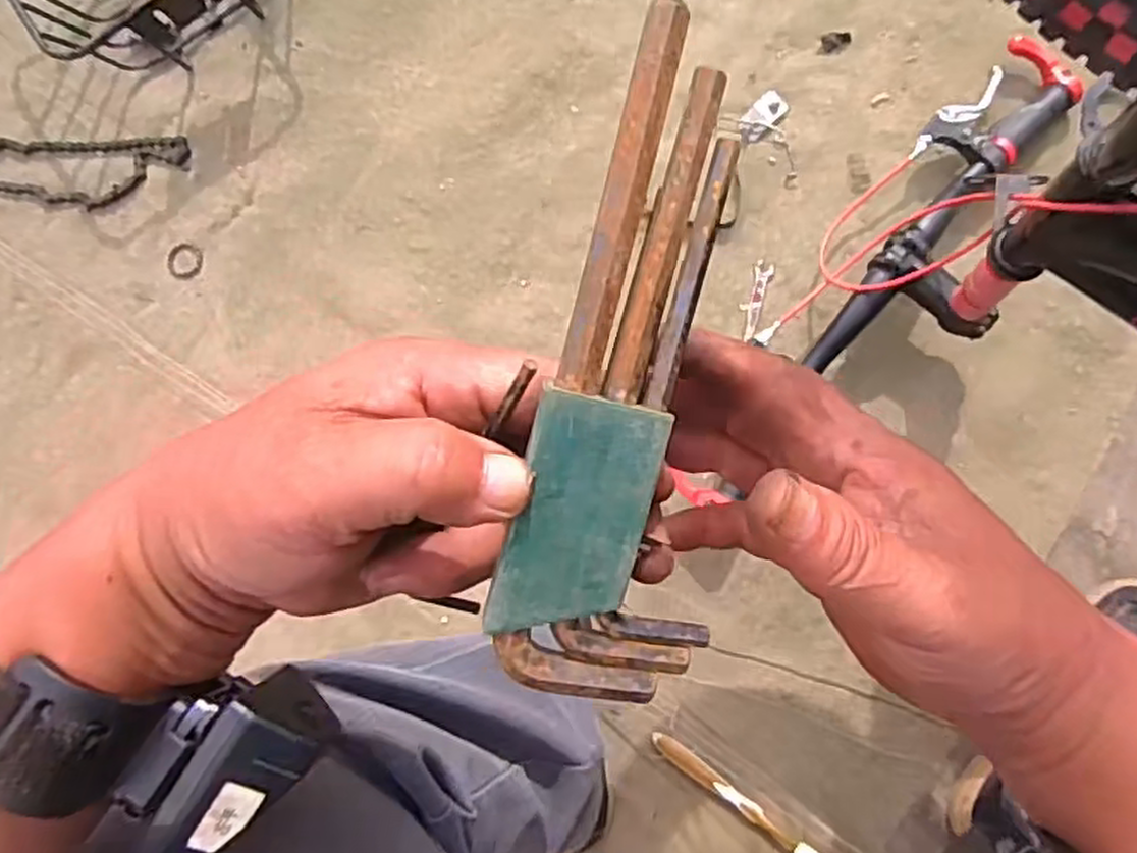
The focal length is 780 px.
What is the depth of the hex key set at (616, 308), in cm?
21.3
